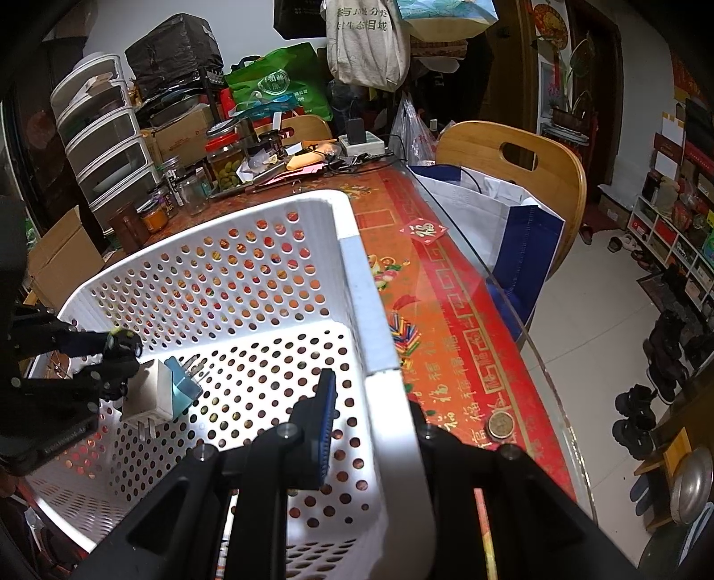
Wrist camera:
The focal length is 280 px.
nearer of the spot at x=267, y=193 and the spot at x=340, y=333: the spot at x=340, y=333
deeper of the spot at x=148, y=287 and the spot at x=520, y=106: the spot at x=520, y=106
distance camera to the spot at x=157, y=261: 18.6cm
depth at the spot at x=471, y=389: 19.1cm
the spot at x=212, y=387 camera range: 21.3cm
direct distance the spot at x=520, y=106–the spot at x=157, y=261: 212.9cm
